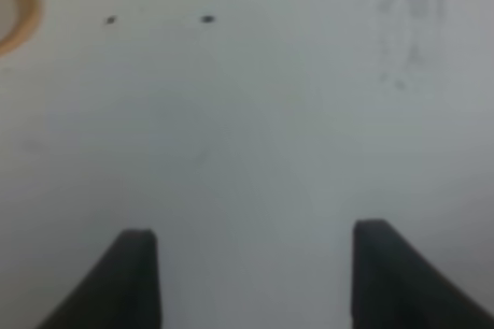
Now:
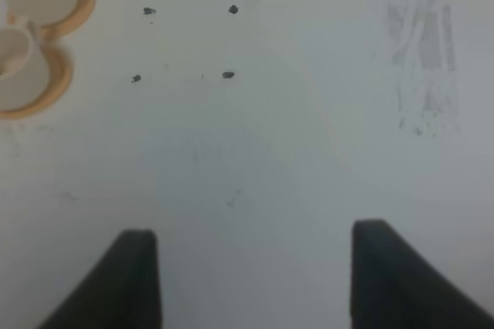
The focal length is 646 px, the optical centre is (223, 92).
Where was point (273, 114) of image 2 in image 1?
[253, 63]
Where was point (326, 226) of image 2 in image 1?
[302, 183]
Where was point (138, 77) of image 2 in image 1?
[112, 19]
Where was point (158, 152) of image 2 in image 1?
[131, 100]
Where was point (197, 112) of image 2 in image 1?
[173, 58]
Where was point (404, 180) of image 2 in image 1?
[385, 137]
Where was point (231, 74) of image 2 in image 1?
[211, 19]
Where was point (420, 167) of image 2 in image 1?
[402, 124]
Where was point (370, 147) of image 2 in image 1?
[352, 102]
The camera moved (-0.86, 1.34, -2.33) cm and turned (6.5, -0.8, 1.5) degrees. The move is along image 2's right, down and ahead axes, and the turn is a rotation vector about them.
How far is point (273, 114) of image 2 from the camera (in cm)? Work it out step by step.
Match in image 1: (253, 63)
Lens distortion: small
Corrected for the turn = (253, 63) rotated by (-6.5, 0.8, -1.5) degrees = (262, 135)
Shift in y = 135 - 114 = 21 px
Pixels from centre = 135 - 92 = 43 px
Depth = (focal length * move down - pixels from centre * move ahead) / shift = (646 * 1.34 - 43 * (-2.33)) / 21 = (865.64 - (-100.19)) / 21 = 965.83 / 21 = 46.0 cm
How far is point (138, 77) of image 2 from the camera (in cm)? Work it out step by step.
Match in image 1: (112, 19)
Lens distortion: small
Corrected for the turn = (112, 19) rotated by (-6.5, 0.8, -1.5) degrees = (121, 95)
Shift in y = 95 - 77 = 18 px
Pixels from centre = 95 - 92 = 3 px
Depth = (focal length * move down - pixels from centre * move ahead) / shift = (646 * 1.34 - 3 * (-2.33)) / 18 = (865.64 - (-6.99)) / 18 = 872.63 / 18 = 48.5 cm
